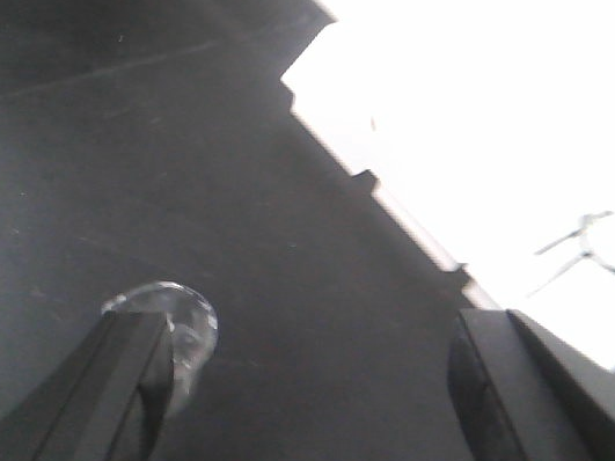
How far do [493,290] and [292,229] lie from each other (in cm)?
22.9

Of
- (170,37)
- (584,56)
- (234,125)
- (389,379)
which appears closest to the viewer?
(389,379)

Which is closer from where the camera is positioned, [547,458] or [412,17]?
[547,458]

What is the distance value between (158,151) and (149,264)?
162 millimetres

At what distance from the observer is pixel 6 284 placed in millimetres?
533

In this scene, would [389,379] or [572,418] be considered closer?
[572,418]

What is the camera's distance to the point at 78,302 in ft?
1.783

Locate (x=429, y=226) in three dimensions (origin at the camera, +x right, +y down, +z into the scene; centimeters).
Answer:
(13.7, -0.4, 64.1)

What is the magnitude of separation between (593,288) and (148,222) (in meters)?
0.474

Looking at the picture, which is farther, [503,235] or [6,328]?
[503,235]

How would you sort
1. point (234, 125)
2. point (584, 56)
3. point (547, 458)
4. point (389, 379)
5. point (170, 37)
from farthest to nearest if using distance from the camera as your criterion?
point (170, 37) → point (234, 125) → point (584, 56) → point (389, 379) → point (547, 458)

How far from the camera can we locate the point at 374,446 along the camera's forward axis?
0.534m

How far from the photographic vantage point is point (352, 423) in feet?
1.777

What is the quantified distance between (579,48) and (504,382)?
664mm

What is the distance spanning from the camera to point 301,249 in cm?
64.7

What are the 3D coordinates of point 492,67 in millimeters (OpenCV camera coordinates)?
(238, -209, 723)

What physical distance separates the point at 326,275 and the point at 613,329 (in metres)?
0.305

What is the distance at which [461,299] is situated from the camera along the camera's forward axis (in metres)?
0.657

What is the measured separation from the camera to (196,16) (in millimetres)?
866

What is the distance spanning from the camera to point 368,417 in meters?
0.549

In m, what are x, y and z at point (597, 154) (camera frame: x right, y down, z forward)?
(0.336, -0.088, 0.660)

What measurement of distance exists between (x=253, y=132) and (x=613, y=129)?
434 millimetres

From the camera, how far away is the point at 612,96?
2.105 ft
